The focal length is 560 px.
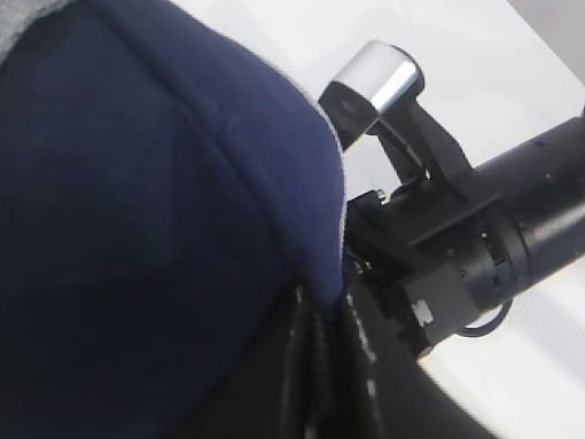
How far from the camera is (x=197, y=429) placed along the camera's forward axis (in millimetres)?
71

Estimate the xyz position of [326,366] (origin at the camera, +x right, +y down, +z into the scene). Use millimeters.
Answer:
(6, 26, 101)

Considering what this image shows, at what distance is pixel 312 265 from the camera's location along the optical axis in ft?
0.357

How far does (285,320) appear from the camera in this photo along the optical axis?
0.100 metres

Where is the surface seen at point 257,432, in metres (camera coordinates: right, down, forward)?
(-0.004, 0.025, 0.070)

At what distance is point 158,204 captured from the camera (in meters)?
0.119

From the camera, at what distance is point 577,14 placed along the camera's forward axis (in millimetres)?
741

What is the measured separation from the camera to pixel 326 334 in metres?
0.105

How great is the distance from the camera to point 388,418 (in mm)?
73

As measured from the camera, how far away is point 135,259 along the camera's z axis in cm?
12.1

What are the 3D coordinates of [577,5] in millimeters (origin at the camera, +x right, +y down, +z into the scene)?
(383, -288, 734)

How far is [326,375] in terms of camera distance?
0.330ft
